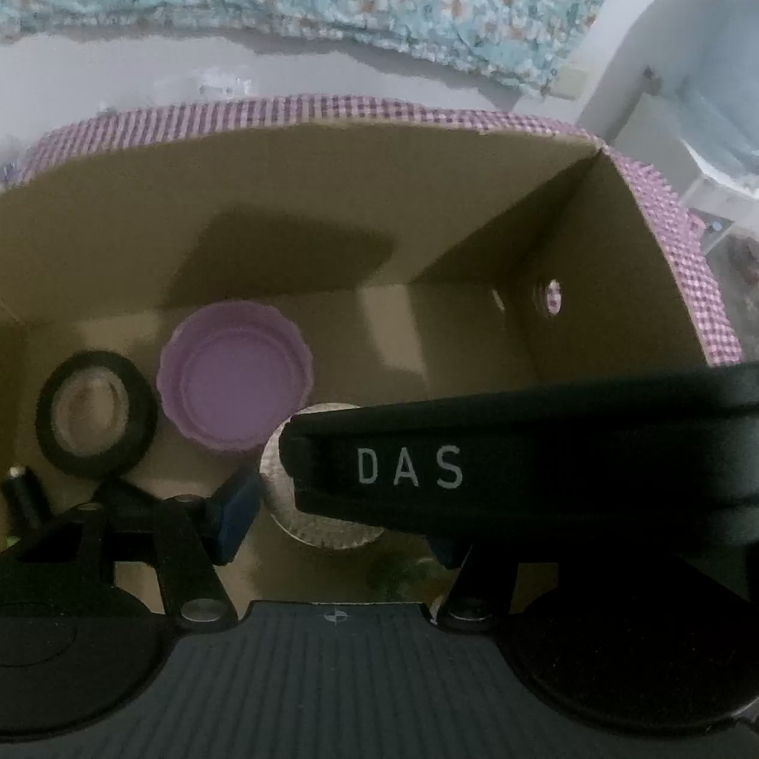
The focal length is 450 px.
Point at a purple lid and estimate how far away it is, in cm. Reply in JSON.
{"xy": [234, 372], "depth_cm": 20.1}
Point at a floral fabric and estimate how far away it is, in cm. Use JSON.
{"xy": [511, 31], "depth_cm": 54.3}
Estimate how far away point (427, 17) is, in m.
0.533
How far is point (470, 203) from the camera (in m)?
0.181
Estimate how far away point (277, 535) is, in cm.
19.2
